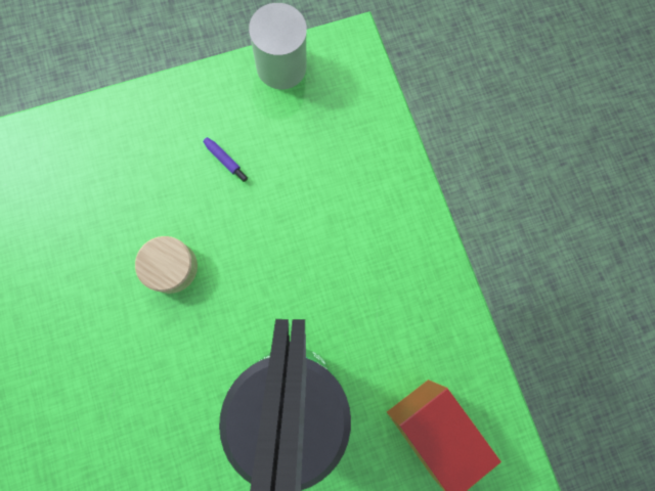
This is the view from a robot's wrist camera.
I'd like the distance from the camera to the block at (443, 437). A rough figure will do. Around 0.30 m
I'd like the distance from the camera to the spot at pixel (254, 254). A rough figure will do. Around 0.37 m
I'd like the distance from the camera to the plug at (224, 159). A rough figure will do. Around 0.37 m
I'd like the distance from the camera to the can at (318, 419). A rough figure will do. Around 0.23 m
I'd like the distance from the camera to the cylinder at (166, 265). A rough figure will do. Around 0.34 m
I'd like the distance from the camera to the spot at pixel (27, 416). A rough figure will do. Around 0.34 m
